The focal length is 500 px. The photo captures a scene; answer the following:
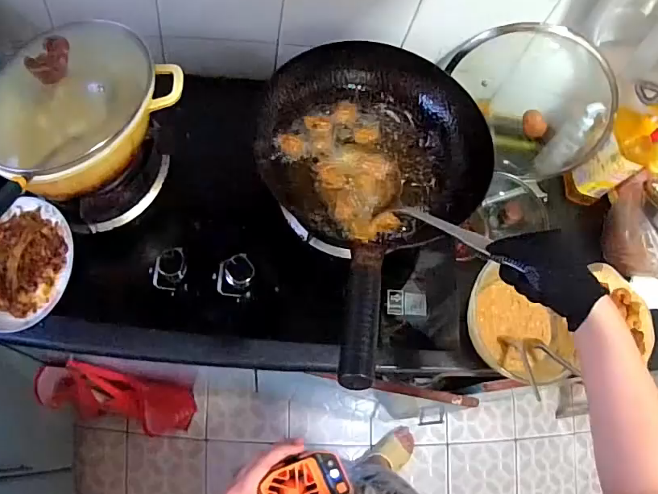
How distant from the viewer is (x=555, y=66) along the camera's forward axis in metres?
0.77

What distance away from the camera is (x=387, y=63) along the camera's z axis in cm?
70.7

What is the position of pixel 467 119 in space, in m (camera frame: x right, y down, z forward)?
(0.190, -0.179, 0.658)

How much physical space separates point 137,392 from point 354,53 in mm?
808

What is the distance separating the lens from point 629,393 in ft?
1.21

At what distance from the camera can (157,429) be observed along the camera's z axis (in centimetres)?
98.4

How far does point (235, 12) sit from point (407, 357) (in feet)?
2.15

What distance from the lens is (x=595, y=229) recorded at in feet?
2.97

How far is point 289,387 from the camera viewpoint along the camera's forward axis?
4.643 feet

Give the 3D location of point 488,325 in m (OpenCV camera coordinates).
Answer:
(0.261, 0.128, 0.778)

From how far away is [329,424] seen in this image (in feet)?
4.76

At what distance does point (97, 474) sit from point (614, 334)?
1.38m

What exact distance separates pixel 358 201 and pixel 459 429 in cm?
110.7

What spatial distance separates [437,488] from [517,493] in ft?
0.93

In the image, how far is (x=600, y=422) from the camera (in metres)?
0.39

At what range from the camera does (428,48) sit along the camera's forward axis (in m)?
0.77

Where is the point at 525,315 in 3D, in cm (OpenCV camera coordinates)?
(33.6, 11.6, 80.2)
